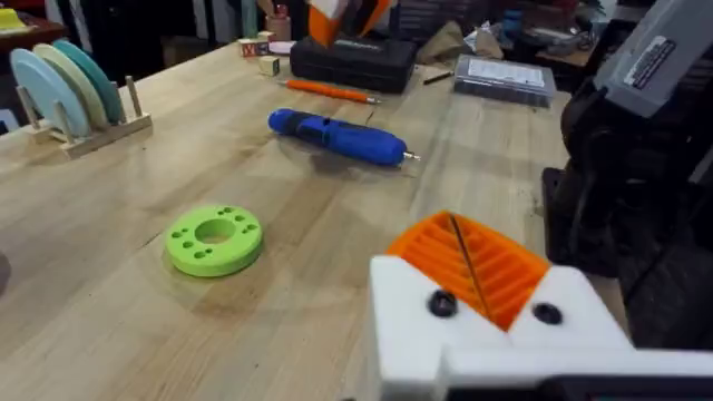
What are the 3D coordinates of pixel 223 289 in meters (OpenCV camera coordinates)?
(-0.116, 0.075, 0.362)

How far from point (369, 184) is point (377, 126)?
0.570ft

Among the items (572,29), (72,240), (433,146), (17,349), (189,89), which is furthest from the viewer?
(572,29)

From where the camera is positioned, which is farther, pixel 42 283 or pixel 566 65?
pixel 566 65

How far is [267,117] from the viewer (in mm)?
655

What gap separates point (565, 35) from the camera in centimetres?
137.1

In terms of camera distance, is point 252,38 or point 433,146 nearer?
point 433,146

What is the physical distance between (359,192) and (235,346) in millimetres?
245

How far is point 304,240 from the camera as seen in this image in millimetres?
423

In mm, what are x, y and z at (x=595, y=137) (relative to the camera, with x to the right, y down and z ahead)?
(224, -62, 375)

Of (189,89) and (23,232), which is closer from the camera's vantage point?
(23,232)

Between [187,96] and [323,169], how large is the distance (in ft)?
1.073

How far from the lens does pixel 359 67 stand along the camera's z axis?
77.4 cm

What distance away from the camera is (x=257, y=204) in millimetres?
467

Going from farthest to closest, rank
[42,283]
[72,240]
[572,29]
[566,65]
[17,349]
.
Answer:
1. [572,29]
2. [566,65]
3. [72,240]
4. [42,283]
5. [17,349]

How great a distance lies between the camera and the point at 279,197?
1.576ft

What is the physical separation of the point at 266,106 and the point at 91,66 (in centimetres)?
25.6

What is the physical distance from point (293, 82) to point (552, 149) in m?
0.469

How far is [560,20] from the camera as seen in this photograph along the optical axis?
1532 millimetres

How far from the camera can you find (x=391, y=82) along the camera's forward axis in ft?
2.546

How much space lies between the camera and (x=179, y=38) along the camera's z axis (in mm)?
2192

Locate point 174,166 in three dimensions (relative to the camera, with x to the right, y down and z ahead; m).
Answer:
(-0.228, -0.049, 0.518)

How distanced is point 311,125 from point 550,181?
33.0 cm
